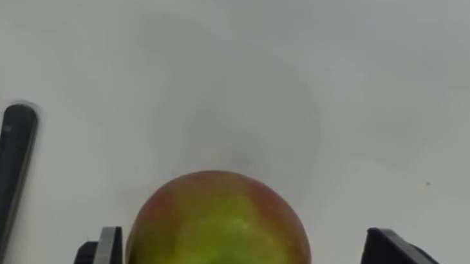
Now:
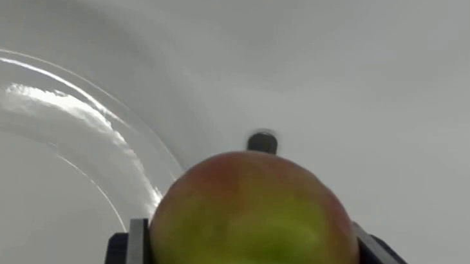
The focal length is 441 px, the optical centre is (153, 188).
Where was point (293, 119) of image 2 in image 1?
[59, 94]
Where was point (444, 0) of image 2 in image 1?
out of view
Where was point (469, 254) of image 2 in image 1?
out of view
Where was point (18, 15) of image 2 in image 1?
out of view
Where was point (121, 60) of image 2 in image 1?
out of view
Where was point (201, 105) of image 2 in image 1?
out of view
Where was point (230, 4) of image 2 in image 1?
out of view
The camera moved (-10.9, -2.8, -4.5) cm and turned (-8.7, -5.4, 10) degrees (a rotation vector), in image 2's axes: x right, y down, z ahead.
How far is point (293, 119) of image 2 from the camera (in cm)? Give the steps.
Match in image 1: (59, 94)
Lens distortion: small
With the camera's turn undone = (59, 94) rotated by (8.7, 5.4, -10) degrees = (77, 39)
Shift in x = 77 − 293 = -216 px
Pixels from centre = 77 − 153 = -76 px
Depth = (focal length × move right − pixels from centre × move ahead) ÷ shift = (441 × (-10.9) − (-76) × (-4.5)) ÷ (-216) = (-4806.9 − 342) ÷ (-216) = -5148.9 ÷ (-216) = 23.8 cm
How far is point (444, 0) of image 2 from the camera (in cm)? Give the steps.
Match in image 1: out of view, so can't triangulate
Depth ≈ 21.4 cm
